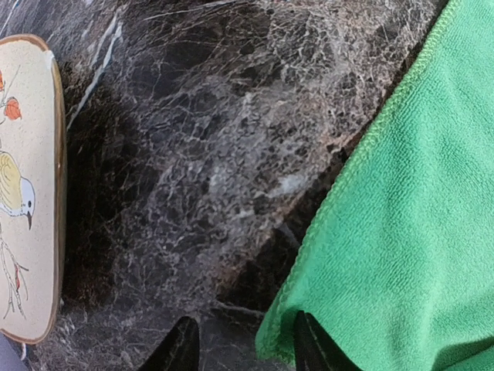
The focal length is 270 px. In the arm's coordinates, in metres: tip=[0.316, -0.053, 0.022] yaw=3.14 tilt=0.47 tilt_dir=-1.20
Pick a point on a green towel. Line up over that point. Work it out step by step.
Green towel: at (394, 270)
Going straight down, the gripper lands at: (251, 315)
Error right in the image ≈ 0.057 m
Error up in the image ≈ 0.021 m
Image right, in the arm's axes = (cos(yaw), sin(yaw)) = (cos(3.14), sin(3.14)) = (-1.000, 0.002)
Image up, in the arm's axes = (-sin(yaw), cos(yaw)) = (-0.002, -1.000)
Move = error right × image right + error up × image up = 0.057 × (-1.000, 0.002) + 0.021 × (-0.002, -1.000) = (-0.057, -0.021) m
Target = tip + move = (0.316, -0.053) + (-0.057, -0.021) = (0.259, -0.074) m
Length of the move = √((-0.057)² + (-0.021)²) = 0.061 m
Already lined up (within 0.02 m)? 0.061 ≥ 0.02, so no
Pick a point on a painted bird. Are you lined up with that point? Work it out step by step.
Painted bird: at (18, 197)
Going straight down, the gripper lands at: (251, 315)
Error right in the image ≈ -0.135 m
Error up in the image ≈ 0.051 m
Image right, in the arm's axes = (cos(yaw), sin(yaw)) = (cos(3.14), sin(3.14)) = (-1.000, 0.002)
Image up, in the arm's axes = (-sin(yaw), cos(yaw)) = (-0.002, -1.000)
Move = error right × image right + error up × image up = -0.135 × (-1.000, 0.002) + 0.051 × (-0.002, -1.000) = (0.135, -0.051) m
Target = tip + move = (0.316, -0.053) + (0.135, -0.051) = (0.451, -0.104) m
Length of the move = √(0.135² + (-0.051)²) = 0.144 m
Lined up (within 0.02 m)? 0.144 ≥ 0.02, so no
